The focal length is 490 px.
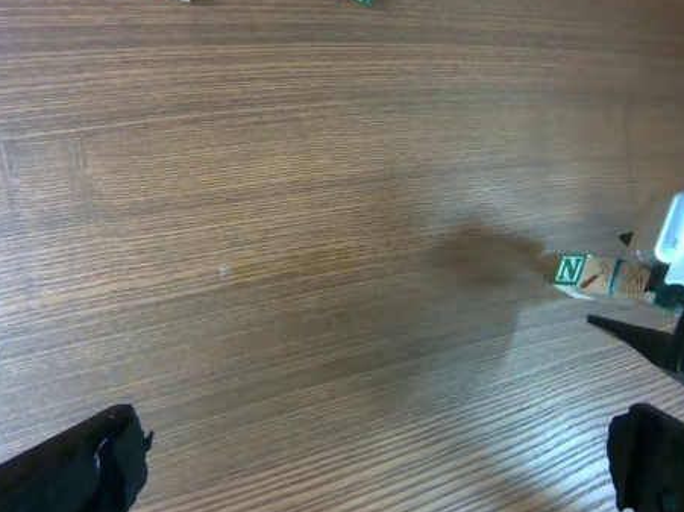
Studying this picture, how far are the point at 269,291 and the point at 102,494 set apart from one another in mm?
244

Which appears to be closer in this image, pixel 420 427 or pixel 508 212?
pixel 420 427

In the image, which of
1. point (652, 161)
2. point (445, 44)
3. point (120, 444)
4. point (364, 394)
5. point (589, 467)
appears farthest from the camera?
point (652, 161)

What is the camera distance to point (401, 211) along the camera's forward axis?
361 mm

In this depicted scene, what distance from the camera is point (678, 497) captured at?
7.3 centimetres

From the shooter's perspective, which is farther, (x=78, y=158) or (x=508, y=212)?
(x=508, y=212)

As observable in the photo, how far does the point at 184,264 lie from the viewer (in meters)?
0.313

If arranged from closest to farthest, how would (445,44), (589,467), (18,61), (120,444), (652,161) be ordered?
(120,444) → (18,61) → (445,44) → (589,467) → (652,161)

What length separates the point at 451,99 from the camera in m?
0.376

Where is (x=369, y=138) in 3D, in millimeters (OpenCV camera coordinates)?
(20, -85, 354)

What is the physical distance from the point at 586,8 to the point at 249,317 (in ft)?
1.298

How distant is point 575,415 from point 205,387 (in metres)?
0.310

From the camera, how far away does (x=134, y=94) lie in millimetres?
306

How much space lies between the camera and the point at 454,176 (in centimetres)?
37.6

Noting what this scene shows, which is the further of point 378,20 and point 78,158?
point 378,20

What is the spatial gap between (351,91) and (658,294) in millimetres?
237

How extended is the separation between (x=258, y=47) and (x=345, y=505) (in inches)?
12.50

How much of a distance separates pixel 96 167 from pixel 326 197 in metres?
0.140

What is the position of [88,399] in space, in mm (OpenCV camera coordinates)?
(-145, 83, 296)

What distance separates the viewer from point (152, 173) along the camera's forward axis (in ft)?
1.013

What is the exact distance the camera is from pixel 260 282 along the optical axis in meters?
0.327

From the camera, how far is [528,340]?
0.396 meters

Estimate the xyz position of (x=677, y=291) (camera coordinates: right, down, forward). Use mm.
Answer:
(183, 19, 252)
